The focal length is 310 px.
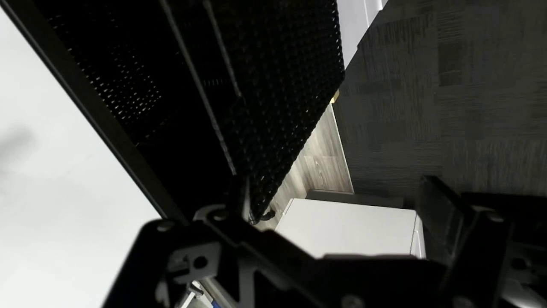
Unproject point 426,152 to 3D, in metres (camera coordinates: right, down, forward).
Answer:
(0.775, -0.015, 1.607)

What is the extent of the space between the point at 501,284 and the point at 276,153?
26.7cm

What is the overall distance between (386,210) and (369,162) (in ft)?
0.938

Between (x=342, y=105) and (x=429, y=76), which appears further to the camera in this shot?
(x=342, y=105)

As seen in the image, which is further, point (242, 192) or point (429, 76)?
point (429, 76)

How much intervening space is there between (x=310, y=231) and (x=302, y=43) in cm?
162.9

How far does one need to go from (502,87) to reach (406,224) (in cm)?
77.7

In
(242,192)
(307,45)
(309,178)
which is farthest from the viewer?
(309,178)

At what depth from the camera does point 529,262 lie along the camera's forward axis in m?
0.112

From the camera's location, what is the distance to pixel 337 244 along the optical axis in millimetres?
1729

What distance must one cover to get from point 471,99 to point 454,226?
1481 millimetres

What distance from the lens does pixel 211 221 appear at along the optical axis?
0.111 m

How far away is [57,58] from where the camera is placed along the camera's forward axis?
21.9 centimetres

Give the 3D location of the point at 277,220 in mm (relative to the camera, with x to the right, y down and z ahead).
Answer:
(18, 454, 2158)

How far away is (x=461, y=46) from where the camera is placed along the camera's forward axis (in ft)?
4.100

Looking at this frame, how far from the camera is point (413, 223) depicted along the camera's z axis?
163.8cm

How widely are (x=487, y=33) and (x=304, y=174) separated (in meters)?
1.250

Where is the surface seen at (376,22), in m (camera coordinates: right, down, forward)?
(0.425, -0.559, 1.322)

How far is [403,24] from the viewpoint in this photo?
4.221 ft

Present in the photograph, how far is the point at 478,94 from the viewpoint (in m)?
1.336

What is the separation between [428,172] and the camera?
66.00 inches

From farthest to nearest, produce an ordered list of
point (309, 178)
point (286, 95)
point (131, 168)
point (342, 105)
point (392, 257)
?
point (309, 178) > point (342, 105) > point (286, 95) > point (131, 168) > point (392, 257)

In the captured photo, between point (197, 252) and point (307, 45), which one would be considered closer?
point (197, 252)
